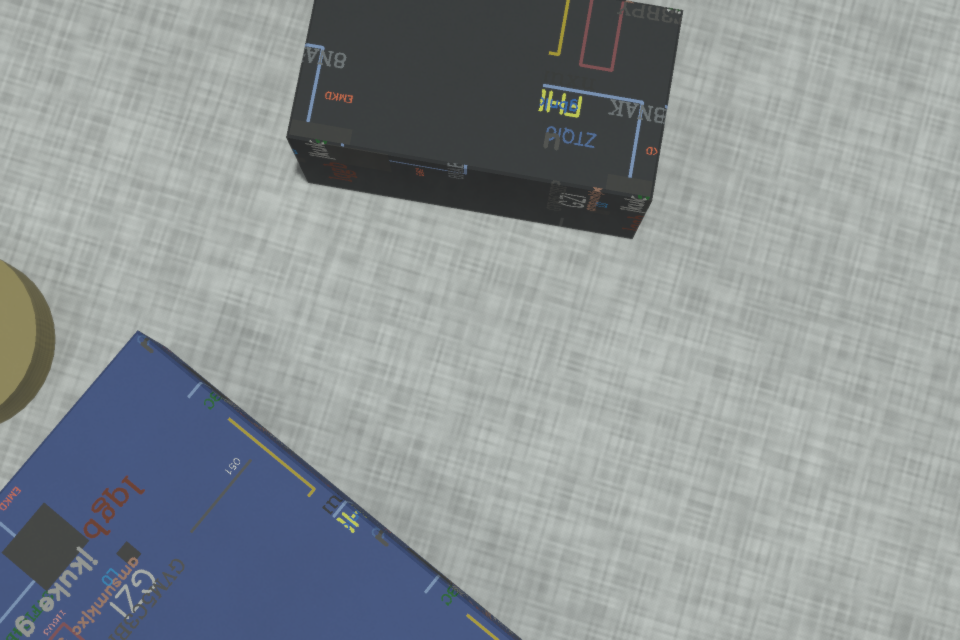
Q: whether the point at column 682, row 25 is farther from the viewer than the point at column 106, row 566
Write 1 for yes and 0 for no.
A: 1
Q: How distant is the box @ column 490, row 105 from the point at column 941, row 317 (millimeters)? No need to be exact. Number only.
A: 155
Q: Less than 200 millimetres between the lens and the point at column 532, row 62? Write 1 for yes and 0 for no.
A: 0
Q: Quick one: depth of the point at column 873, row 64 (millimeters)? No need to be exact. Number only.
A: 442
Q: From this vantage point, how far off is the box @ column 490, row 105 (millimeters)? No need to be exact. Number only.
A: 387
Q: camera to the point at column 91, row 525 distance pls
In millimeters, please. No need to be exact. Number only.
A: 383
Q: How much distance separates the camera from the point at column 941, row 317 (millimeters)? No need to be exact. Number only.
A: 430
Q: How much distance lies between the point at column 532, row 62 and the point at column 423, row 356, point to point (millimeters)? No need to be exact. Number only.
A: 96
